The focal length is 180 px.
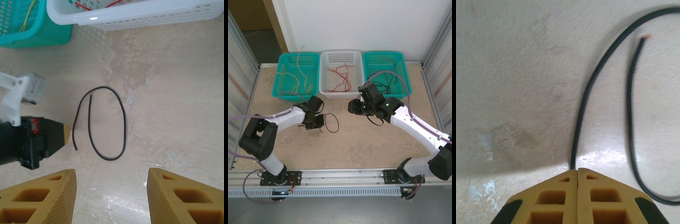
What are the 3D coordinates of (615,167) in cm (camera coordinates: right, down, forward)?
(3.0, 3.5, 11.3)

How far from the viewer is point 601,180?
77 mm

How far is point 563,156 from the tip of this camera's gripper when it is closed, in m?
0.015

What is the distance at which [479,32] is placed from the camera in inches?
3.20

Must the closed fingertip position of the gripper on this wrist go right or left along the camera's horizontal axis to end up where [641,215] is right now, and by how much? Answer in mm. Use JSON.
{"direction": "right", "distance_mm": 17}

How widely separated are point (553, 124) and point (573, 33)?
47 millimetres

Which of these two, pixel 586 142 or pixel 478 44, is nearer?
pixel 478 44

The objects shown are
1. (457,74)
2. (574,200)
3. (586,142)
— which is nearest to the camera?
(574,200)

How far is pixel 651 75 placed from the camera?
0.327 ft

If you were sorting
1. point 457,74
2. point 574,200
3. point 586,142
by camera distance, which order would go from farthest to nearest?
point 586,142 > point 457,74 > point 574,200

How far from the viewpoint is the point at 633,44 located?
93 millimetres

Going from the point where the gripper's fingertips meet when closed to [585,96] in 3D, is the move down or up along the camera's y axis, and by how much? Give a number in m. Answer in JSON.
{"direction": "up", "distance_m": 0.042}

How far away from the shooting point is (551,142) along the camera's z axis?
101mm

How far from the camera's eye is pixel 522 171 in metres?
0.103

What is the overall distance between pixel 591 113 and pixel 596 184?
3.9 centimetres

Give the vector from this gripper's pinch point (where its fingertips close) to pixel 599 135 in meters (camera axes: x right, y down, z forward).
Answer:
(0.014, -0.020, 0.011)

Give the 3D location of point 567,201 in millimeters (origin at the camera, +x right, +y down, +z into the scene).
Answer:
(0, 31, 63)

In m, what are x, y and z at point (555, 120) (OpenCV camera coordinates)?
(-0.007, 0.005, 0.098)

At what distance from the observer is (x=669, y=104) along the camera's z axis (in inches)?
4.20

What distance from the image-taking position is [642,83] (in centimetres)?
10.0

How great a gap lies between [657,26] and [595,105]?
0.173 ft

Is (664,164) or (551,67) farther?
(664,164)

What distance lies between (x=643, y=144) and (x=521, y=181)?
7.6 centimetres

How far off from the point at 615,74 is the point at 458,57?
0.076 metres

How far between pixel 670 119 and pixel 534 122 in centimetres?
8.2

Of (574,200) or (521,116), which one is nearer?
(574,200)

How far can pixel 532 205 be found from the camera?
2.42 inches
